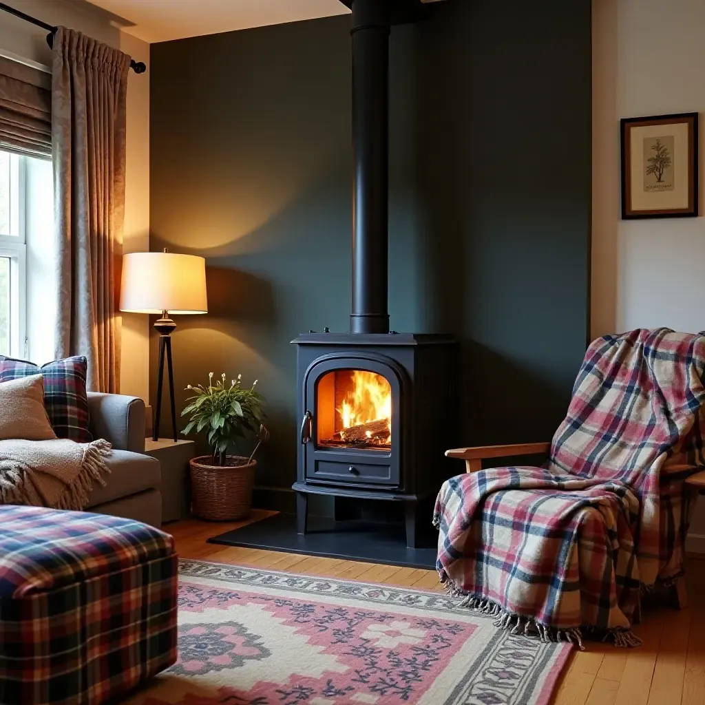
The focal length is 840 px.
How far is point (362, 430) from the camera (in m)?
3.818
